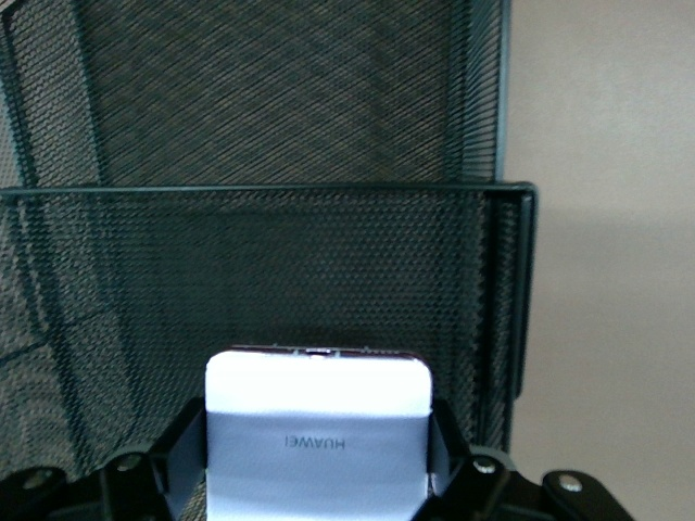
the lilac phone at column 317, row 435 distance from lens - 14 cm
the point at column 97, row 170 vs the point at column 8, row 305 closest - The point at column 8, row 305
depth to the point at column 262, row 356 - 13 cm
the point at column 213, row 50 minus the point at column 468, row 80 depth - 6 cm
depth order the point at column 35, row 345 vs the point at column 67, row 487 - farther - The point at column 35, row 345
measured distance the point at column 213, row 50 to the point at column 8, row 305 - 19 cm
